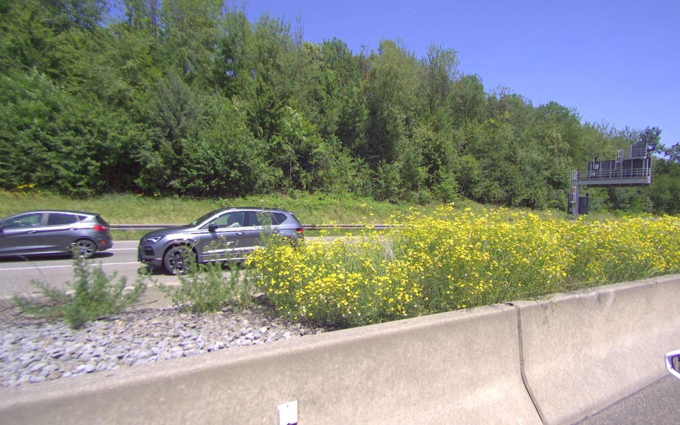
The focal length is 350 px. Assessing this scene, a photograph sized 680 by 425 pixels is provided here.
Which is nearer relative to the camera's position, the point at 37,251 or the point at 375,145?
the point at 37,251

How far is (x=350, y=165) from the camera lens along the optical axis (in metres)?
42.6

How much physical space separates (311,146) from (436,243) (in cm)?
3233

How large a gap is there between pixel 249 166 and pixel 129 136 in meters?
8.34

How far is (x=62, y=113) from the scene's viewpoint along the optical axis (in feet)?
72.1

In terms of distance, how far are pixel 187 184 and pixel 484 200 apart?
3655cm

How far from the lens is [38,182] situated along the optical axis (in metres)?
22.3

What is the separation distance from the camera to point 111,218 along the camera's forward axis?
1135 centimetres

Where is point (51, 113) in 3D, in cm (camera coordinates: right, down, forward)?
(-1815, -601, 2224)

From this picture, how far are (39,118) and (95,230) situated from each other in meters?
16.2

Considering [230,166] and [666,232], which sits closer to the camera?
[666,232]

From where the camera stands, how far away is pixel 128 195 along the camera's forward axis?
24.1 meters

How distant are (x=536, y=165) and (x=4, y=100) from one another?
64.1 meters

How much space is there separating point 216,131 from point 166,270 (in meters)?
20.1

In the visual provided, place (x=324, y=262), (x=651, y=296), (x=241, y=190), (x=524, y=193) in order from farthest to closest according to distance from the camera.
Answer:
(x=524, y=193), (x=241, y=190), (x=651, y=296), (x=324, y=262)

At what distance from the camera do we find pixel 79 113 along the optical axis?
22592 mm

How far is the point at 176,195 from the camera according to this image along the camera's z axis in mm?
25507

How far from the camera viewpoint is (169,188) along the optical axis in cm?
2812

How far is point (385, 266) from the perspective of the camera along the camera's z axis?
133 inches

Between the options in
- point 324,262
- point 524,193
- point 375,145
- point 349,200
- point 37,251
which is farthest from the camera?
point 524,193

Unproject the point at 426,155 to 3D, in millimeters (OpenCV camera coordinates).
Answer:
(11741, -7362, 47534)

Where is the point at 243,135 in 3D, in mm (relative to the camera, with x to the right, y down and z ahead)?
(-7696, -5880, 28003)

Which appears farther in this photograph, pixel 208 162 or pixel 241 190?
pixel 241 190
